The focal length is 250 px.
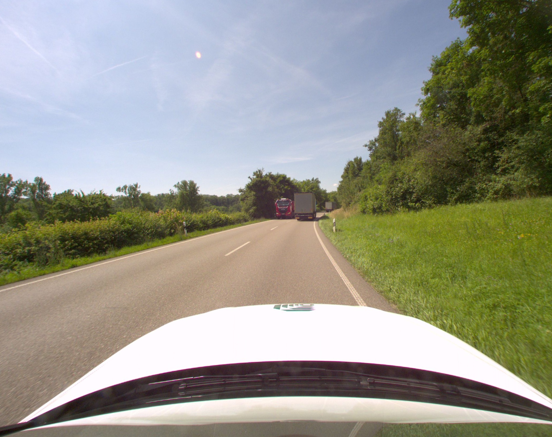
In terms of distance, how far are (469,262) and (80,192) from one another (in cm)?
4298

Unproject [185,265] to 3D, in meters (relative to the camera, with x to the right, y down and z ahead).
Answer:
(-2.62, 1.33, 7.46)

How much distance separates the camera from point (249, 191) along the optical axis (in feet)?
148

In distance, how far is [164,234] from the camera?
1720 cm

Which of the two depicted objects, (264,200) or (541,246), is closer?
(541,246)

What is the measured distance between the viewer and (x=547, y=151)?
11.5 metres

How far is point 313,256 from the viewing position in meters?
8.27

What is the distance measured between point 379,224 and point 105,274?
14.1 meters

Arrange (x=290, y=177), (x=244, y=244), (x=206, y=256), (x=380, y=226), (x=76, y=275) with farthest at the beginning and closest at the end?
1. (x=290, y=177)
2. (x=380, y=226)
3. (x=244, y=244)
4. (x=206, y=256)
5. (x=76, y=275)

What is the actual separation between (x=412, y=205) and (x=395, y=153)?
57.8 feet

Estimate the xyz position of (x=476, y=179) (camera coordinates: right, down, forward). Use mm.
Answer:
(12958, -2489, 15253)

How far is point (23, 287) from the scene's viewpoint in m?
5.72

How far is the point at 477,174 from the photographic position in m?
16.1

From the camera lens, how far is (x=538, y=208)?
9.74 m

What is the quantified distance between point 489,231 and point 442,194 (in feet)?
38.7

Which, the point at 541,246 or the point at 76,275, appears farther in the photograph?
the point at 76,275

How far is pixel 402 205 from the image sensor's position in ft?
63.4

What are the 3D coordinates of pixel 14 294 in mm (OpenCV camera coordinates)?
(-5069, 1448, 5223)

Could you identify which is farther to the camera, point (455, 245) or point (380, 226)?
point (380, 226)

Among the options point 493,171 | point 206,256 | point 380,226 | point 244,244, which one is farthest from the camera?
point 493,171

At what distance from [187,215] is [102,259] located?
1179cm

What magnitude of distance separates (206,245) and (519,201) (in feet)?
52.0

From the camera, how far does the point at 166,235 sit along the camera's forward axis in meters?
16.6
